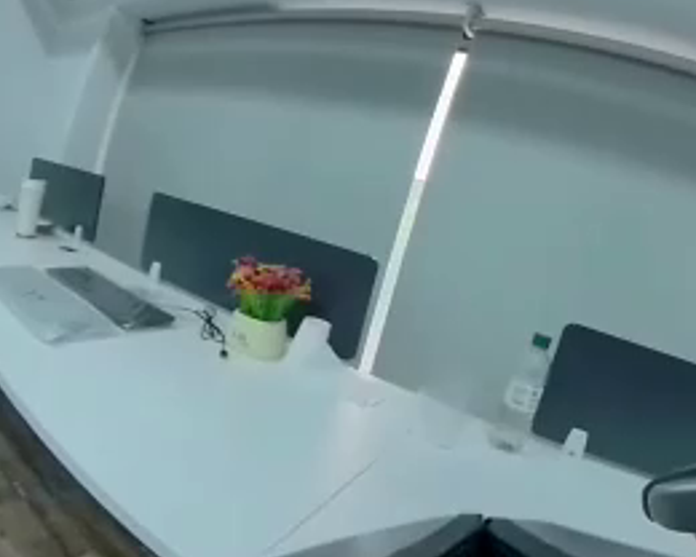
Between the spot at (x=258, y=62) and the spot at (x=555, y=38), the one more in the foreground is the spot at (x=555, y=38).
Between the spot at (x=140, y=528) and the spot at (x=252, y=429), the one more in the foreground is the spot at (x=140, y=528).
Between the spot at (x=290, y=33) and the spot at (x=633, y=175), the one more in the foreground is the spot at (x=633, y=175).
